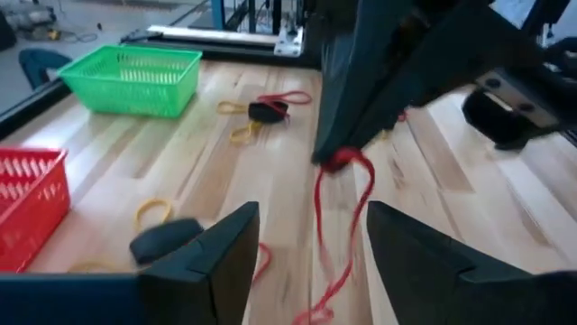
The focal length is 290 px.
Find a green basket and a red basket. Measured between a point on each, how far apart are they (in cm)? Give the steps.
Green basket: at (157, 89), depth ~ 36.0 cm
Red basket: at (34, 197), depth ~ 21.4 cm
Gap across the image ~ 11.9 cm
Depth gap = 36.0 - 21.4 = 14.6 cm
Distance = sqrt(gap across the image**2 + depth gap**2) = sqrt(11.9**2 + 14.6**2) = 18.8 cm
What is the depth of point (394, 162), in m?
0.349
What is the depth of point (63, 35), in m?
3.043
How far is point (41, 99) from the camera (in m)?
0.386
